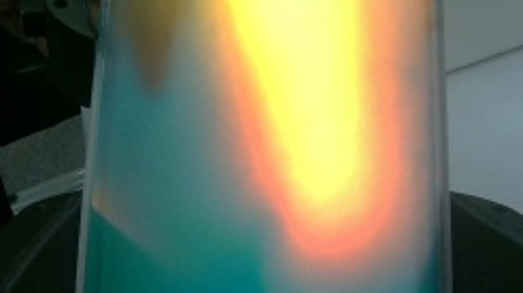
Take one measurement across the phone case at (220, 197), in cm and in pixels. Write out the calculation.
Actual span: about 6.4 cm
Endpoints: (86, 197), (445, 197)
Span in pixels = 445 - 86 = 359 px
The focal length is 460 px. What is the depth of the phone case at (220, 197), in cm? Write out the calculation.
Depth = focal length * actual span / span in pixels = 460 * 6.4 / 359 = 8.2 cm
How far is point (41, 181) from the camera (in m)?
1.48
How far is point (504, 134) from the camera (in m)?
0.30
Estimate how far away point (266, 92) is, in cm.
8.4
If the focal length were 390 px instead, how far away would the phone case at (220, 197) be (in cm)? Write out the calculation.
Depth = focal length * actual span / span in pixels = 390 * 6.4 / 359 = 7.0 cm
